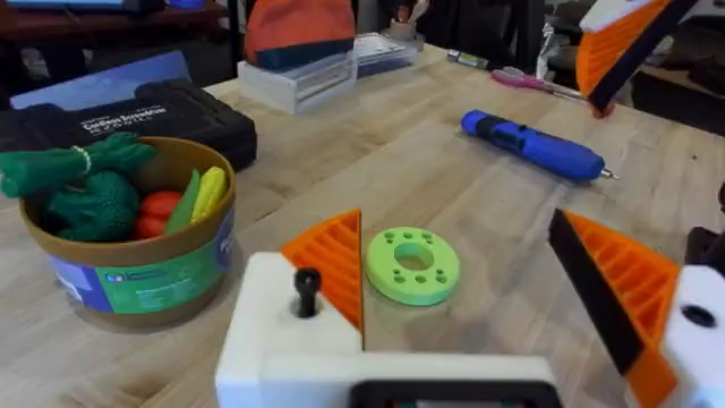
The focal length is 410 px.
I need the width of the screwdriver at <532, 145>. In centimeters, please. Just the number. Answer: 4.5
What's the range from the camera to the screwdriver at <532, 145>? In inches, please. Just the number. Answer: 22.7
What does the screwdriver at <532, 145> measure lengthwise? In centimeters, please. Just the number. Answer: 23.2
